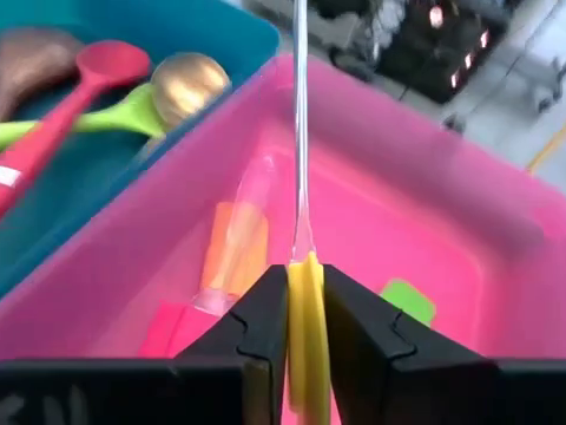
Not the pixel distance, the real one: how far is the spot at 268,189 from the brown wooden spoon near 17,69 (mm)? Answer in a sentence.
It's about 172mm.
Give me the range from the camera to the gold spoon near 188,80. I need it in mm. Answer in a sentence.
It's 243mm away.
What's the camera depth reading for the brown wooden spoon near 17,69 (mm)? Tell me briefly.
Roughly 224mm.
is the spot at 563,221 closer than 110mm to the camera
no
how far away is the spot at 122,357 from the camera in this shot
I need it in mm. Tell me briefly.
Roughly 164mm.
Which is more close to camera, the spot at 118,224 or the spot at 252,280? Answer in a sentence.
The spot at 118,224 is nearer.
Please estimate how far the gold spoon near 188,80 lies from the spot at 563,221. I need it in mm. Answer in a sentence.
It's about 238mm.
